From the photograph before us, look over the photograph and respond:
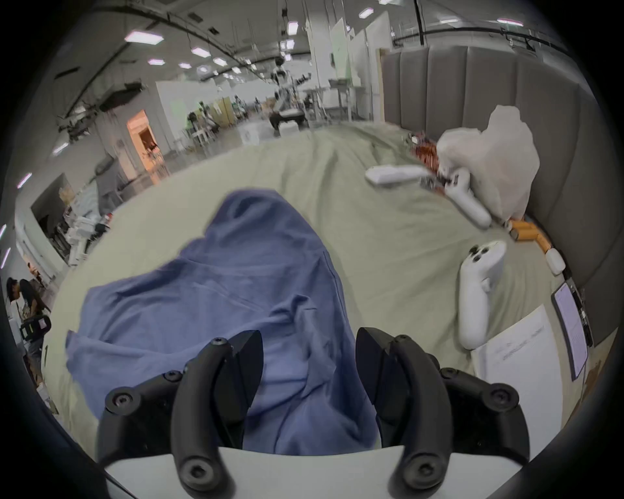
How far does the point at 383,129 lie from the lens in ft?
1.89

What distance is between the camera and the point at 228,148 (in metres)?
3.12

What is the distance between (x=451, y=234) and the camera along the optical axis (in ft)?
0.74

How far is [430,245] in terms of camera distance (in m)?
0.22

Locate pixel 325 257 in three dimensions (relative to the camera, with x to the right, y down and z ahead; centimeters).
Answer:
(1.5, 0.9, 21.8)

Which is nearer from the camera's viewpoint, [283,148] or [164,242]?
[164,242]

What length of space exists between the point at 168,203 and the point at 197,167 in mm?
318

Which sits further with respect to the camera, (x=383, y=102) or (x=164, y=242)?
(x=383, y=102)

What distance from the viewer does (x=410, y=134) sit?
513mm

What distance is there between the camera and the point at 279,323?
176 millimetres

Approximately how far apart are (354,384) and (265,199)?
0.875 ft

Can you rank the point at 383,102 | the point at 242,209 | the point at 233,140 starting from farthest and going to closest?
the point at 233,140, the point at 383,102, the point at 242,209

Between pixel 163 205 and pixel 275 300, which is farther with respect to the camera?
pixel 163 205

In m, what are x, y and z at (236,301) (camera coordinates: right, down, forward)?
(-0.090, 0.060, 0.200)

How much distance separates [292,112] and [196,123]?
142.18 inches

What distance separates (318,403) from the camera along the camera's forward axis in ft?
0.41

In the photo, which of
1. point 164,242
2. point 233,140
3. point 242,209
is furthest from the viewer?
point 233,140

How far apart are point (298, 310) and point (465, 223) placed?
0.29 meters

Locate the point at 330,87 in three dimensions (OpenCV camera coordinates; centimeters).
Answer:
(32.2, -298.4, 252.6)

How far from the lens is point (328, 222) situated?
0.909 feet

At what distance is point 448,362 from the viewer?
0.413 feet

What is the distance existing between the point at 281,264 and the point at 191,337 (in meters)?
0.15

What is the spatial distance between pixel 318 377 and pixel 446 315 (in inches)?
5.80
